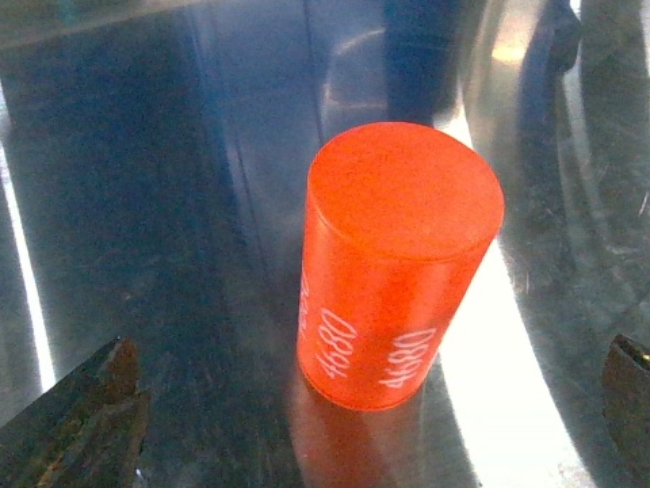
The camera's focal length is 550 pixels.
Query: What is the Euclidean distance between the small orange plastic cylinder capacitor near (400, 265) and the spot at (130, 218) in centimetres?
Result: 15.7 centimetres
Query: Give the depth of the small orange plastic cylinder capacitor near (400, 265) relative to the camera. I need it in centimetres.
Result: 12.3 centimetres
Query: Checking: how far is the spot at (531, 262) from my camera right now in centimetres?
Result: 23.9 centimetres
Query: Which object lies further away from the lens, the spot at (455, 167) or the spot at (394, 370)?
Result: the spot at (394, 370)
